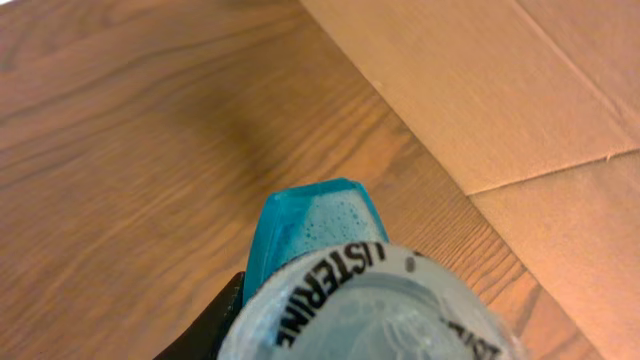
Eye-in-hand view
true distance the surface at [495, 148] to the surface at [523, 175]: 1.3 in.
true distance the surface at [457, 38] to the surface at [497, 205]: 6.7 in.
true distance the surface at [498, 275] to the surface at [546, 210]: 3.6 in.
viewer distance to the surface at [546, 210]: 11.0 in.
more distant: the surface at [495, 148] or the surface at [296, 72]: The surface at [296, 72].
shallower of the surface at [497, 205] and the surface at [523, 175]: The surface at [523, 175].
